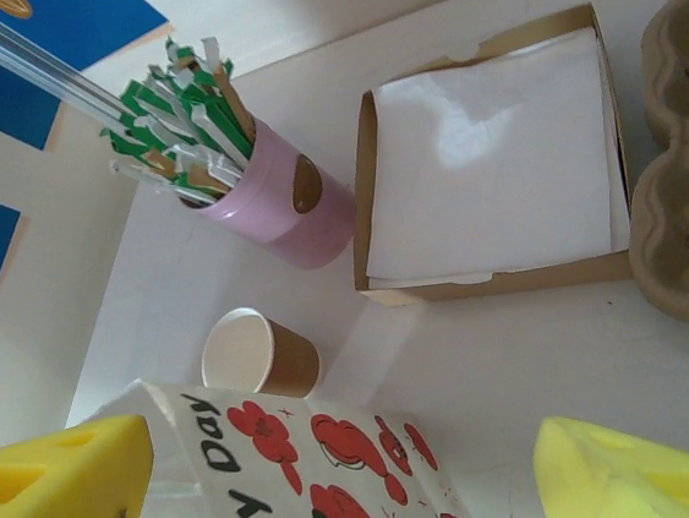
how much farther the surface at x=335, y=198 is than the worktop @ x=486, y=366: 100 mm.
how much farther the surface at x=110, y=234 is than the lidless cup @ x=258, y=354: 435 mm.
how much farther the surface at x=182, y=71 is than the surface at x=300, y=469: 128 mm.
